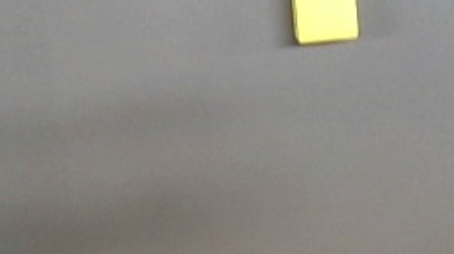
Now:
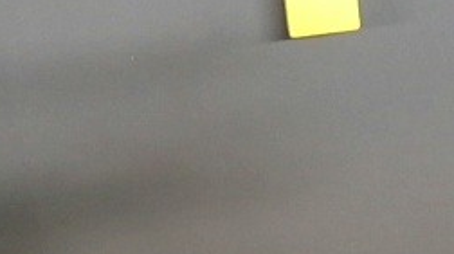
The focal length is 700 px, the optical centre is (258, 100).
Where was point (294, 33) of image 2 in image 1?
[302, 40]
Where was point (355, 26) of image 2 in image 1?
[354, 35]
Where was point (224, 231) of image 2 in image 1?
[234, 213]
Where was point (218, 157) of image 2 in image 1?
[232, 147]
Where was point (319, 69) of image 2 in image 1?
[322, 72]
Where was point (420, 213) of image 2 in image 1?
[406, 202]
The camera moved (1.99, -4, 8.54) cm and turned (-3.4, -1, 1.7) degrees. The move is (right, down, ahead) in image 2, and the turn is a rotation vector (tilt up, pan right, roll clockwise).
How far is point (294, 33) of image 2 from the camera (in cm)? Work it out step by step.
Same point in image 1: (302, 40)
Lens distortion: small
With the camera's turn undone = (302, 40) rotated by (3.4, 1, -1.7) degrees = (312, -4)
Parallax in y = -4 - 33 = -37 px
Pixels from centre = -4 - 100 = -104 px
Depth = (focal length * move down - pixels from centre * move ahead) / parallax = (700 * (-4) - (-104) * 8.54) / (-37) = (-2800 - (-888.16)) / (-37) = -1911.84 / (-37) = 51.7 cm
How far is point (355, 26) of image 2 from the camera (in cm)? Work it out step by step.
Same point in image 1: (354, 35)
Lens distortion: small
With the camera's turn undone = (354, 35) rotated by (3.4, 1, -1.7) degrees = (365, -10)
Parallax in y = -10 - 26 = -36 px
Pixels from centre = -10 - 100 = -110 px
Depth = (focal length * move down - pixels from centre * move ahead) / parallax = (700 * (-4) - (-110) * 8.54) / (-36) = (-2800 - (-939.4)) / (-36) = -1860.6 / (-36) = 51.7 cm
